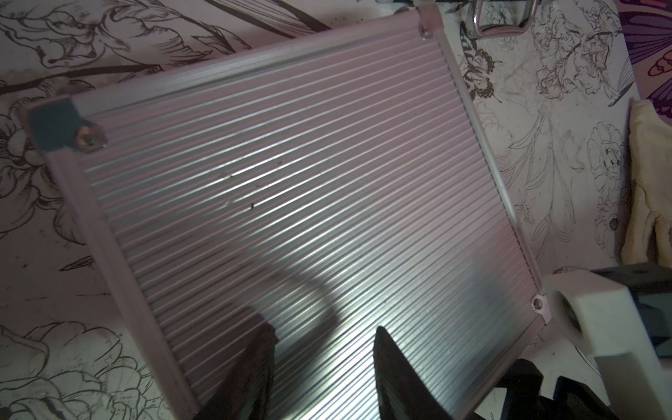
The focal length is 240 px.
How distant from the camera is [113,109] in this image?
0.276 ft

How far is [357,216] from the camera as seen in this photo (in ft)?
0.381

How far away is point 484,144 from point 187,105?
0.553 ft

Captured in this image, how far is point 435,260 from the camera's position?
0.433 feet

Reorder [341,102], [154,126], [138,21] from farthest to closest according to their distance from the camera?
[138,21]
[341,102]
[154,126]

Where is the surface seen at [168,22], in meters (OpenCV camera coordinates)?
(-0.100, -0.110, 0.151)

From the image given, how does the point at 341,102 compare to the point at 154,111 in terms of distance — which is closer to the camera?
the point at 154,111

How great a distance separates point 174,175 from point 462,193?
0.495 feet

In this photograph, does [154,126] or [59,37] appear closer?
[154,126]

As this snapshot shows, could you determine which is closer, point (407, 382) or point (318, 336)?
point (407, 382)

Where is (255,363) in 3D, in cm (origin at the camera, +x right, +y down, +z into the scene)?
(-2.1, 4.6, 7.2)

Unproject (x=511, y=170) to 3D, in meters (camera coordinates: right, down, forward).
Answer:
(0.199, -0.034, 0.250)

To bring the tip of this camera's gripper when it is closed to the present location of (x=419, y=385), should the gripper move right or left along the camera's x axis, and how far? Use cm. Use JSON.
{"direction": "right", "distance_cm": 2.6}

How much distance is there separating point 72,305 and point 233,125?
0.127m

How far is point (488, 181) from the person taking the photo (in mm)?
152

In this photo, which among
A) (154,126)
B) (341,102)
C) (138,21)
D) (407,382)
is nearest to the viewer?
(407,382)

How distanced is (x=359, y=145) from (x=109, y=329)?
0.163m

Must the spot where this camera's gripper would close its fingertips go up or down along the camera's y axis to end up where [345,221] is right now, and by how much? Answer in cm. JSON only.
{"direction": "up", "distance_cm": 4.3}

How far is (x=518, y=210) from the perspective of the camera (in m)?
0.249

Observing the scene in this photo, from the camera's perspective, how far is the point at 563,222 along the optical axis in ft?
0.896

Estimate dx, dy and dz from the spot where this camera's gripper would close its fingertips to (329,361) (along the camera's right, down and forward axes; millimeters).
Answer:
(2, 14, 9)

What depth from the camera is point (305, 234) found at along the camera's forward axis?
0.347 ft

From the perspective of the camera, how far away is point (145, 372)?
0.132 meters

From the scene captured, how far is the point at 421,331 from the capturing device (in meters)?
0.125

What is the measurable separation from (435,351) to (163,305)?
13.1cm

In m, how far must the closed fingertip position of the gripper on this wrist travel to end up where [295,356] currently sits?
0.016
